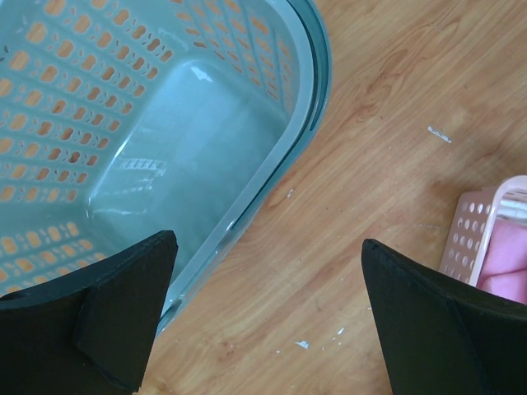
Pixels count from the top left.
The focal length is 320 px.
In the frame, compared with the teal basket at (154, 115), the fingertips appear lower.
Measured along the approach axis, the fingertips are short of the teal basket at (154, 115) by 21.1cm.
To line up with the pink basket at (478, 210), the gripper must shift right.
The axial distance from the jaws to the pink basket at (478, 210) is 8.1cm.
